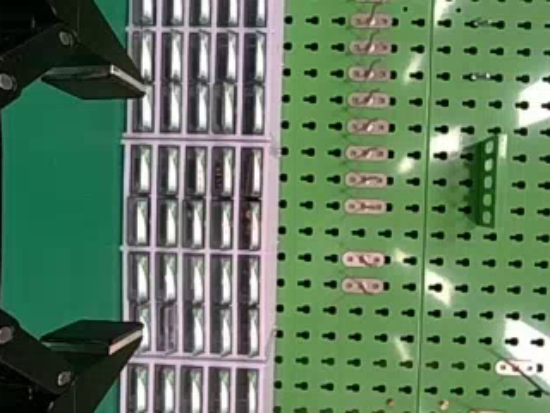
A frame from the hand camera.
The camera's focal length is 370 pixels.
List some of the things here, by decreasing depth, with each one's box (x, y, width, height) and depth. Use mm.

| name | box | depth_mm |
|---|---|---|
| silver metal part | [342, 279, 41, 15] | 700 |
| silver metal part | [342, 251, 43, 17] | 699 |
| silver metal part | [344, 200, 43, 15] | 697 |
| silver metal part | [347, 119, 43, 17] | 696 |
| silver metal part | [345, 146, 45, 16] | 696 |
| silver metal part | [345, 172, 42, 16] | 696 |
| silver metal part | [349, 67, 43, 16] | 694 |
| silver metal part | [129, 253, 21, 50] | 554 |
| silver metal part | [156, 200, 23, 46] | 553 |
| silver metal part | [186, 146, 22, 50] | 551 |
| silver metal part | [131, 145, 20, 49] | 551 |
| silver metal part | [158, 146, 22, 50] | 550 |
| silver metal part | [184, 200, 21, 50] | 549 |
| silver metal part | [241, 148, 22, 50] | 549 |
| silver metal part | [162, 31, 24, 52] | 547 |
| silver metal part | [213, 146, 22, 52] | 547 |
| silver metal part | [132, 31, 23, 52] | 543 |
| silver metal part | [213, 83, 24, 51] | 539 |

